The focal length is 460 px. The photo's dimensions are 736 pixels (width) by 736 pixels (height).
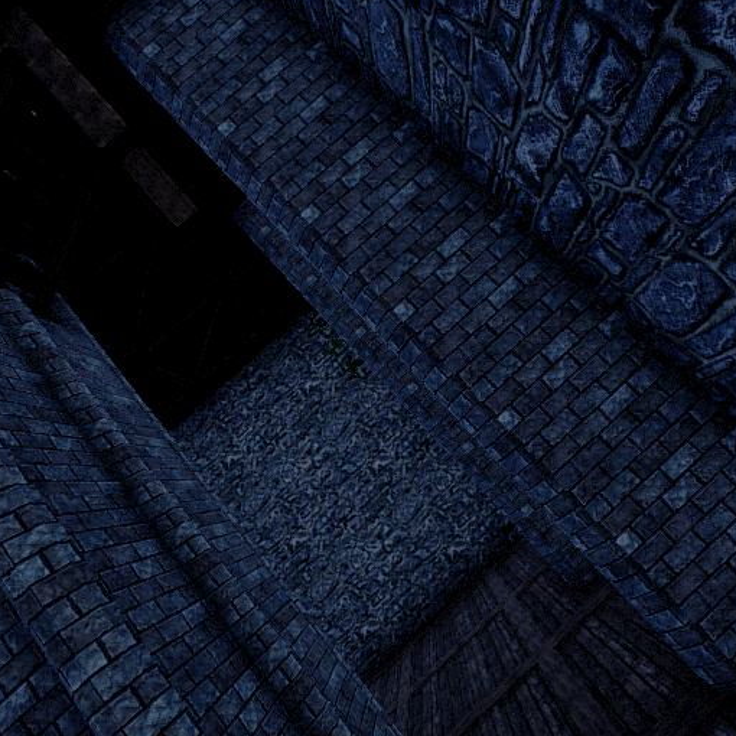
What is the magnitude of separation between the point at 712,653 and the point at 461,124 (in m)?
5.23

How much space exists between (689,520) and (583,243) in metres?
2.66

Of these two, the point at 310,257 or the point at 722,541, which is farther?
the point at 310,257

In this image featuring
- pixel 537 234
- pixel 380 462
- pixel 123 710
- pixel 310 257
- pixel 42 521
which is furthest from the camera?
pixel 380 462

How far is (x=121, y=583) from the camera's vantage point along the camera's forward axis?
356cm

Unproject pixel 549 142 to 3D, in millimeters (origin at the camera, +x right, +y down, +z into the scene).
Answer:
(1427, -1758, 3734)

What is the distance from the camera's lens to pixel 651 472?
4099 mm

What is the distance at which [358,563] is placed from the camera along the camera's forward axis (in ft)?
45.4

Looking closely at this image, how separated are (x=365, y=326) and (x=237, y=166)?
4.16 metres

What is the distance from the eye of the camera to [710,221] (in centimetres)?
301

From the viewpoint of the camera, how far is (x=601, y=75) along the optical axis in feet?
9.79

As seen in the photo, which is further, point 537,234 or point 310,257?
point 310,257

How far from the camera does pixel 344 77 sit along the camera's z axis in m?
5.49

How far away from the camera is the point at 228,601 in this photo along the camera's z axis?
14.4ft

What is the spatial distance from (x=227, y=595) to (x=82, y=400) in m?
2.63

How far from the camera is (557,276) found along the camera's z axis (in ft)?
15.2

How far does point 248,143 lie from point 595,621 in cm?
778

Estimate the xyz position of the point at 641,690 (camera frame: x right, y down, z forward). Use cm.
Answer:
(289, 341, 457)

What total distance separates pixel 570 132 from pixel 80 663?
197 inches

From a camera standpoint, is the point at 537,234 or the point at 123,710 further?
the point at 537,234

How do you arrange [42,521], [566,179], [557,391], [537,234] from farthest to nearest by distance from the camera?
[537,234] > [557,391] > [566,179] > [42,521]

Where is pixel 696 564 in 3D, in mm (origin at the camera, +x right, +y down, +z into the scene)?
(2893, 1741, 3873)

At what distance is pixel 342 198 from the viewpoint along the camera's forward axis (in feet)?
16.8
